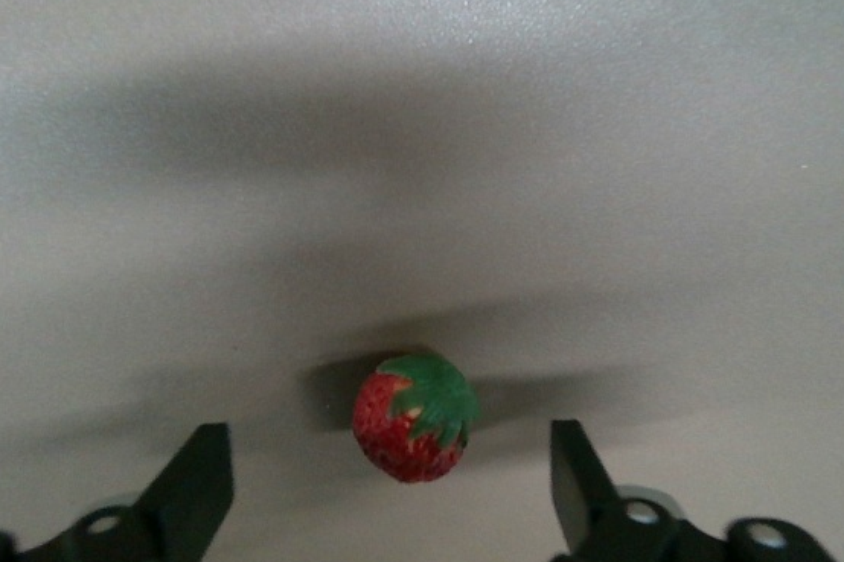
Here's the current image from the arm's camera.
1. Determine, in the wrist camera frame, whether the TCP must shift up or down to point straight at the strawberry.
Up
